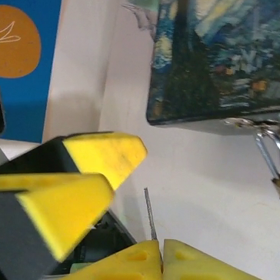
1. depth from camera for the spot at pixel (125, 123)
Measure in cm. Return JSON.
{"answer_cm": 59.2}
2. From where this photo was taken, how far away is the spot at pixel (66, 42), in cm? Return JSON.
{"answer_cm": 76.5}
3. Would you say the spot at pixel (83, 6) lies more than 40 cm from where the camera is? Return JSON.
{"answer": true}
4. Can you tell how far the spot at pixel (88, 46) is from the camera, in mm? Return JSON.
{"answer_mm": 788}
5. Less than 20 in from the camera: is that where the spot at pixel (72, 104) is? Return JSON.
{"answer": false}
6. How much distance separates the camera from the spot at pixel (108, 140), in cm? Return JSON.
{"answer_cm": 21.7}
